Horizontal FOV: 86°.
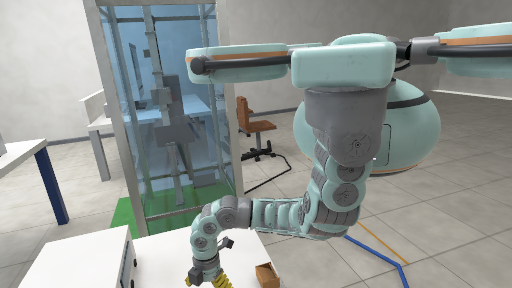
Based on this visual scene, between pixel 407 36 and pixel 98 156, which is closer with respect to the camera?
pixel 98 156

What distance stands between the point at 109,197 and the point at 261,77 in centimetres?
335.1

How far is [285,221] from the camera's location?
0.628 meters

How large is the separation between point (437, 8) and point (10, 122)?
10.921m

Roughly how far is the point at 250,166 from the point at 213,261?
3.203 meters

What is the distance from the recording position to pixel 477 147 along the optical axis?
3969 mm

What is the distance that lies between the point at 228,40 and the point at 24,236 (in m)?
2.709

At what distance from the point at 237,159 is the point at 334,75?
5.946 feet

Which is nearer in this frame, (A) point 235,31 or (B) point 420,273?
(B) point 420,273

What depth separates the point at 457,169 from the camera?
10.994ft

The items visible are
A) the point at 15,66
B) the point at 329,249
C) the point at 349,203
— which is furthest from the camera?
the point at 15,66

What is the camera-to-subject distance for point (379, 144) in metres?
0.423

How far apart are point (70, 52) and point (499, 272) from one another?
697.4 cm

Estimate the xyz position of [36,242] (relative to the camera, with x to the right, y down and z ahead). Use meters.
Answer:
(-2.034, 0.913, 2.548)

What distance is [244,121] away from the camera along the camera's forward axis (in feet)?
12.728

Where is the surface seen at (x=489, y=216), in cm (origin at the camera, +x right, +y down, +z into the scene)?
(207.0, 64.3, 243.7)

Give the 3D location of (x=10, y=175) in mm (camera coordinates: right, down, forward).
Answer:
(-3779, 485, 4231)

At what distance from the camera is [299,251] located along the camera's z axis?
7.173 feet

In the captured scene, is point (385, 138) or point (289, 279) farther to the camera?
point (289, 279)

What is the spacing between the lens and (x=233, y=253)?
1.095 m

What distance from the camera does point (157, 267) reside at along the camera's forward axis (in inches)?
41.39

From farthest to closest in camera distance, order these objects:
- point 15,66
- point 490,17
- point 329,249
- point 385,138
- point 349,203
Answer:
point 490,17 > point 15,66 > point 329,249 > point 385,138 > point 349,203

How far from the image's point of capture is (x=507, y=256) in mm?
1984
